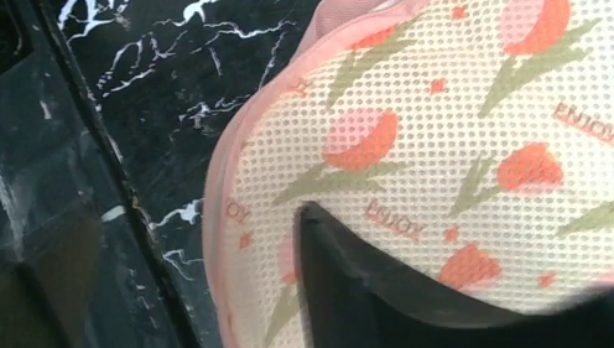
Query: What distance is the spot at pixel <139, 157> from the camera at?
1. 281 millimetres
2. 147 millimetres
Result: 1. 281 millimetres
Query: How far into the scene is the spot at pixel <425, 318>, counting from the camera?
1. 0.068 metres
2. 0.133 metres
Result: 1. 0.068 metres
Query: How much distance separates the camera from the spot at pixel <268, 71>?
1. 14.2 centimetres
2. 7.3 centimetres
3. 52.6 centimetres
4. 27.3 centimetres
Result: 4. 27.3 centimetres
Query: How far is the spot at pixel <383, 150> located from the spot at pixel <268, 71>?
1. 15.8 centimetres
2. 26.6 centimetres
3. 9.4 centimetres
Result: 3. 9.4 centimetres
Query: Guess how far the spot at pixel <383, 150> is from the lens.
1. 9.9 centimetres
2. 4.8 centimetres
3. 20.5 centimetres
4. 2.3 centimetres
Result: 3. 20.5 centimetres
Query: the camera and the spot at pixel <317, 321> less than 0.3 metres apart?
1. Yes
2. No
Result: 1. Yes
